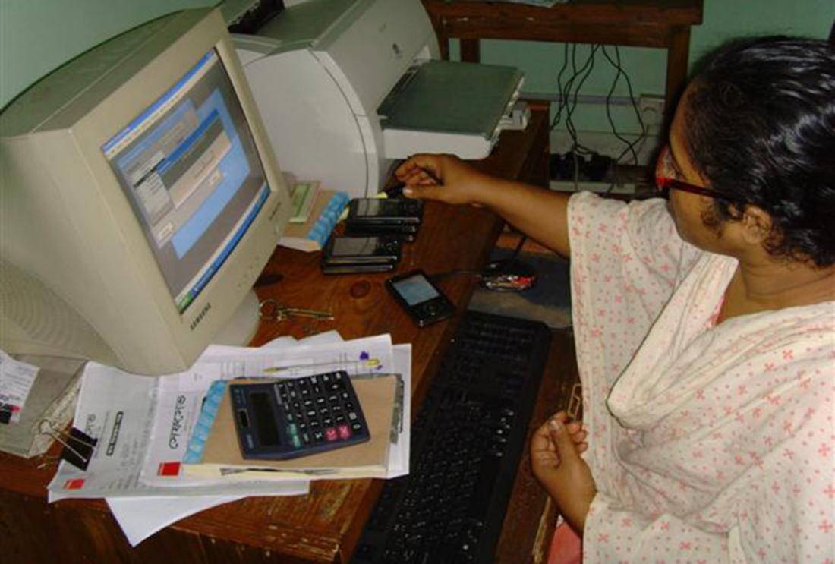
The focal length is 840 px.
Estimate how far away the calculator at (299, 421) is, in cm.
100.4
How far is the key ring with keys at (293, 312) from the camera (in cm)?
122.7
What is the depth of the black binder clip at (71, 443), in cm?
101.9
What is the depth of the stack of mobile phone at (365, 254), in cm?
130.0
